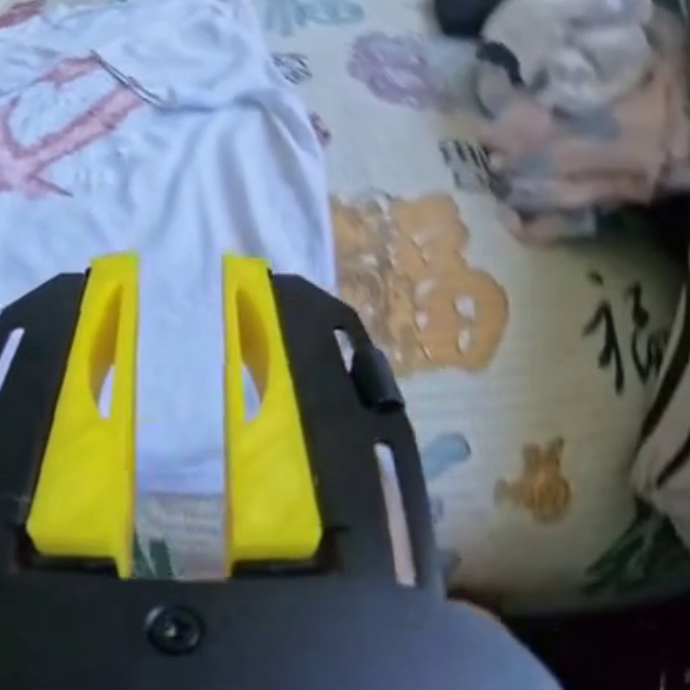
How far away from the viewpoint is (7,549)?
50 millimetres

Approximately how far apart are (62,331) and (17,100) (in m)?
0.507

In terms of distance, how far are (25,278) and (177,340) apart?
14.1 centimetres

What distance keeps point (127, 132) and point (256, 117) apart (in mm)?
125

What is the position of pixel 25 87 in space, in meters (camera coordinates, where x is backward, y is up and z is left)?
(-0.399, 0.301, 0.358)

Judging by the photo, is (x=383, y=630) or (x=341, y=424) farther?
(x=341, y=424)

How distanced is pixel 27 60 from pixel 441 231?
0.544 meters

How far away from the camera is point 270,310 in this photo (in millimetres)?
99

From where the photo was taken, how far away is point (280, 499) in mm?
69

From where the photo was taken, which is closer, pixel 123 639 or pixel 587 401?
pixel 123 639

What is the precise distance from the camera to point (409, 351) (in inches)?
12.37

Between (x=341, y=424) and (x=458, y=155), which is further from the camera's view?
(x=458, y=155)

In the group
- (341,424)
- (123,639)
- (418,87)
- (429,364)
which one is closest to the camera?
(123,639)

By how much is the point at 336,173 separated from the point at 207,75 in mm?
192

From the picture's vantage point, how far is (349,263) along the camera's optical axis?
0.338 m

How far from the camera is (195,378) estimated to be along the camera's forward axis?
28.3cm

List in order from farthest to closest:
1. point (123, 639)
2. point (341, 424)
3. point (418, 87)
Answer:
point (418, 87)
point (341, 424)
point (123, 639)

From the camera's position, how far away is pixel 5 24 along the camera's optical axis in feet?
1.553

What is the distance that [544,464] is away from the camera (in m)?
0.295

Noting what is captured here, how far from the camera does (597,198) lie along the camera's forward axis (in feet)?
1.080

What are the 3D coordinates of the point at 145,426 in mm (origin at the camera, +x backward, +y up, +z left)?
(-265, -52, 118)

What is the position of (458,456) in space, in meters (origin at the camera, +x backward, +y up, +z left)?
(-0.289, -0.067, -0.071)

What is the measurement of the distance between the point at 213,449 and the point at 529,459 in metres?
0.196
